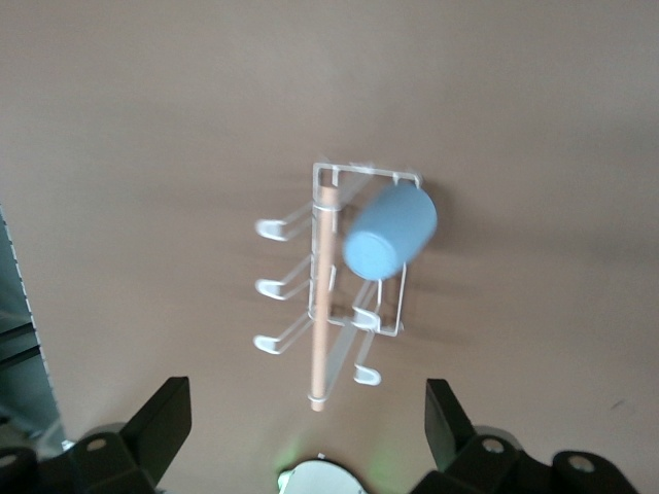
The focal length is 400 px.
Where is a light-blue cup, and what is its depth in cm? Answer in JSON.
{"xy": [387, 236], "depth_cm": 36.5}
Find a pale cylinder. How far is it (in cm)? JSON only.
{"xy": [327, 192], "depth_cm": 34.9}
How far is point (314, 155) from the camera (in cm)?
52.3
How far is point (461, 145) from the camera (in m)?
0.466
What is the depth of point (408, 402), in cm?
61.9
